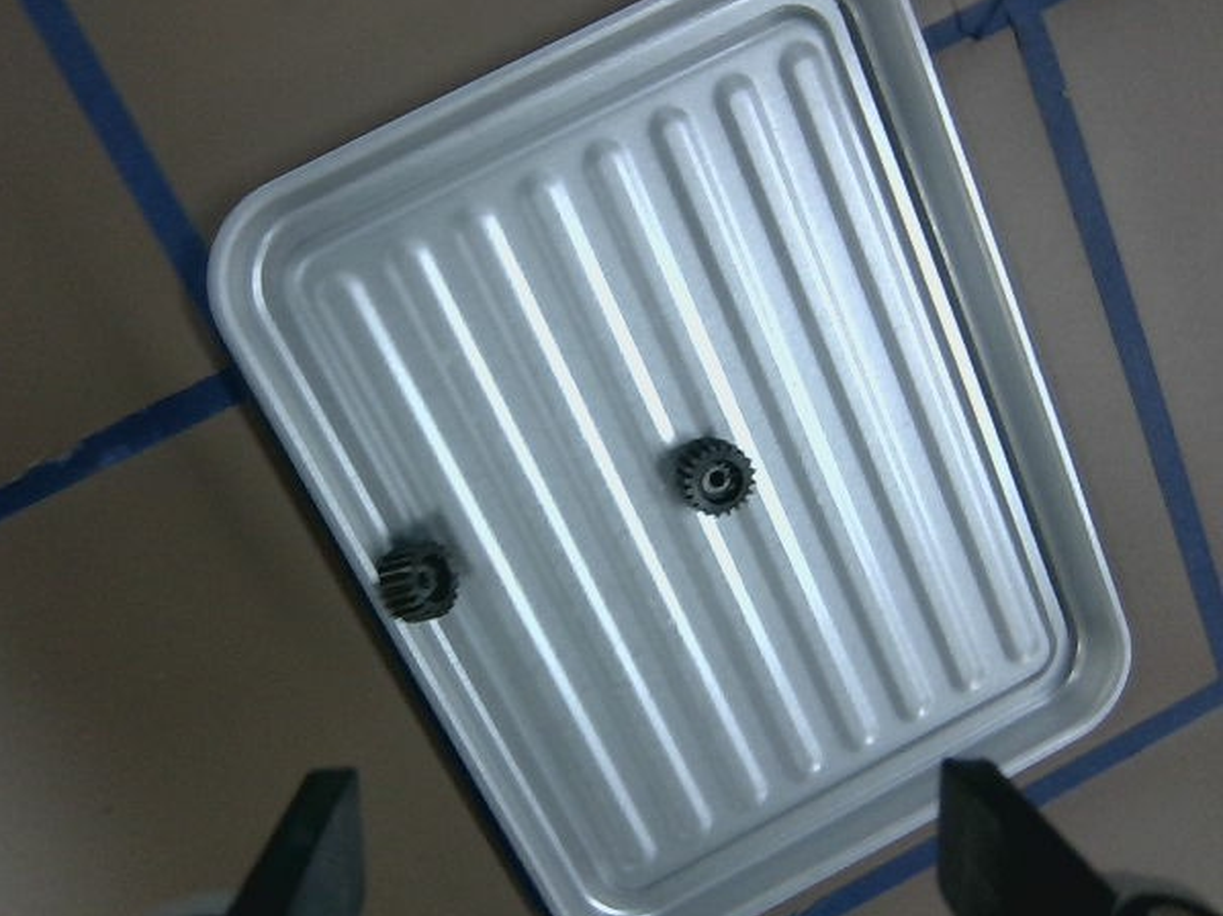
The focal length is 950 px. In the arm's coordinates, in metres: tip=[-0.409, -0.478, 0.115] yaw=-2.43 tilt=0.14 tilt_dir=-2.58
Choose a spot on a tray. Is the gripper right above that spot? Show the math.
Tray: at (698, 221)
Where the gripper would land: (555, 583)
Offset right in the image ≈ 0.043 m
Offset up in the image ≈ 0.105 m
Image right, in the arm's axes = (cos(yaw), sin(yaw)) = (cos(-2.43), sin(-2.43)) = (-0.757, -0.653)
Image up, in the arm's axes = (-sin(yaw), cos(yaw)) = (0.653, -0.757)
Move = offset right · image right + offset up · image up = 0.043 · (-0.757, -0.653) + 0.105 · (0.653, -0.757) = (0.036, -0.108) m
Goal = tip + move = (-0.409, -0.478) + (0.036, -0.108) = (-0.373, -0.586) m
Length of the move = √(0.036² + (-0.108)²) = 0.114 m
Lined up (within 0.02 m)? 0.114 ≥ 0.02, so no
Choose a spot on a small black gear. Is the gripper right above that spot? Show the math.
Small black gear: at (716, 473)
Where the gripper would land: (555, 583)
Offset right in the image ≈ 0.048 m
Offset up in the image ≈ 0.033 m
Image right, in the arm's axes = (cos(yaw), sin(yaw)) = (cos(-2.43), sin(-2.43)) = (-0.757, -0.653)
Image up, in the arm's axes = (-sin(yaw), cos(yaw)) = (0.653, -0.757)
Move = offset right · image right + offset up · image up = 0.048 · (-0.757, -0.653) + 0.033 · (0.653, -0.757) = (-0.015, -0.056) m
Goal = tip + move = (-0.409, -0.478) + (-0.015, -0.056) = (-0.424, -0.534) m
Length of the move = √((-0.015)² + (-0.056)²) = 0.058 m
Lined up (within 0.02 m)? 0.058 ≥ 0.02, so no
